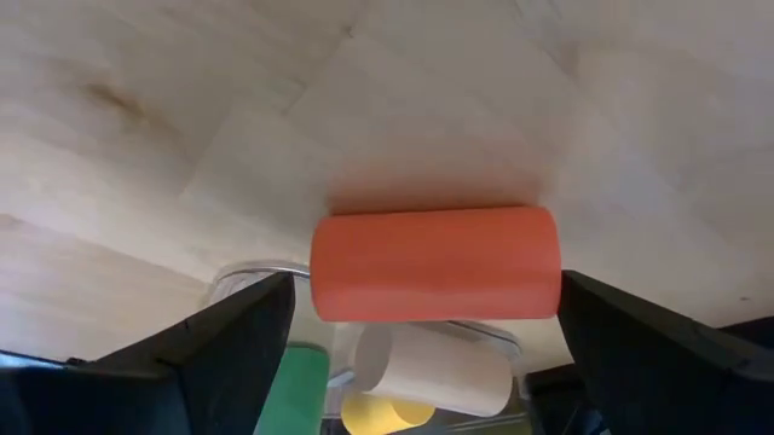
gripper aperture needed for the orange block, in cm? about 2.7 cm
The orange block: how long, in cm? about 6.0 cm
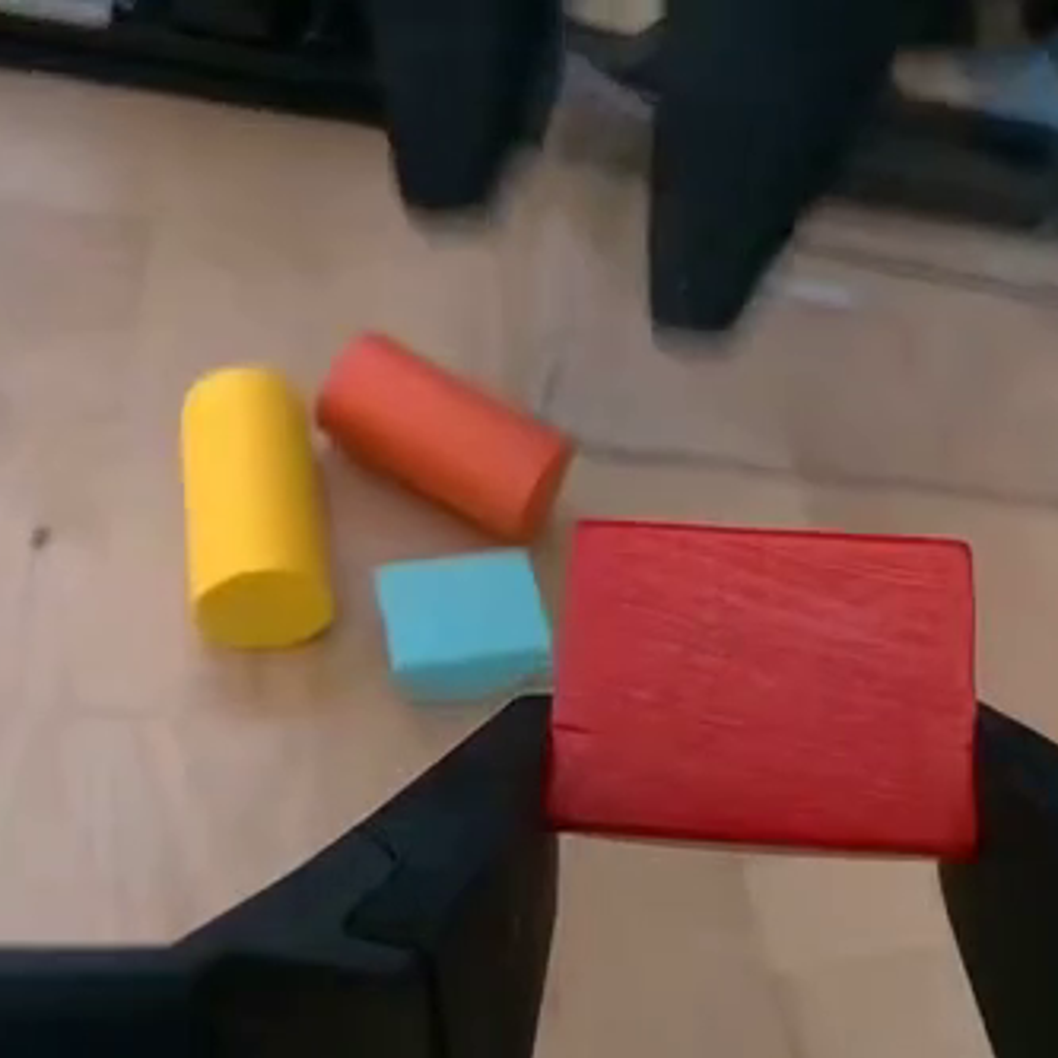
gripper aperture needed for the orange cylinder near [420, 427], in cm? about 2.9 cm
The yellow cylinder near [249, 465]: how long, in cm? about 6.6 cm
